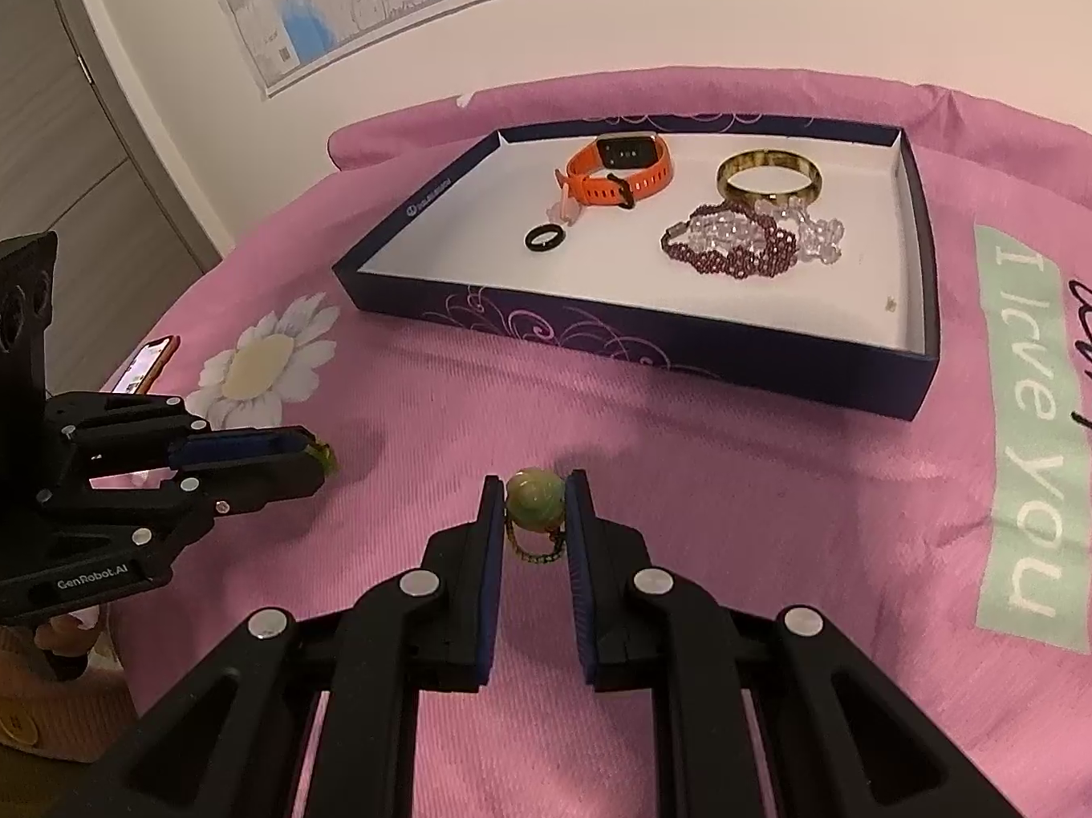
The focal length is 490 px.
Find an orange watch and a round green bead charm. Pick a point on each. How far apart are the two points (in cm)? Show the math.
Orange watch: at (641, 152), depth: about 28.7 cm
Round green bead charm: at (534, 492), depth: about 12.2 cm
Gap in the image plane: about 18.3 cm
Depth gap = 28.7 - 12.2 = 16.5 cm
Total distance = sqrt(gap in the image plane^2 + depth gap^2) = sqrt(18.3^2 + 16.5^2) = 24.6 cm
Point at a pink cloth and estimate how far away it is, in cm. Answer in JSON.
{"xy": [770, 500], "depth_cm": 13.4}
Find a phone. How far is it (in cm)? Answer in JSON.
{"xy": [147, 366], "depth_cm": 35.2}
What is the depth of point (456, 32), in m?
0.408
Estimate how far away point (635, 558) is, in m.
0.088
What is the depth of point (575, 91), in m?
0.377
